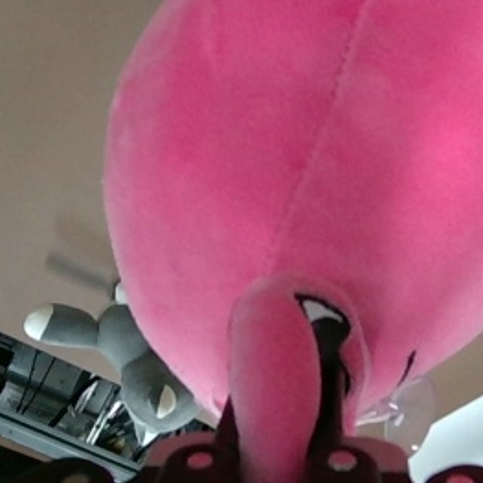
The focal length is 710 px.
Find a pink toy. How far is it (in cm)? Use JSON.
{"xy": [340, 138], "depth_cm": 16.1}
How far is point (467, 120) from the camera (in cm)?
16.9
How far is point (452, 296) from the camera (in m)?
0.169
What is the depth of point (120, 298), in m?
0.937
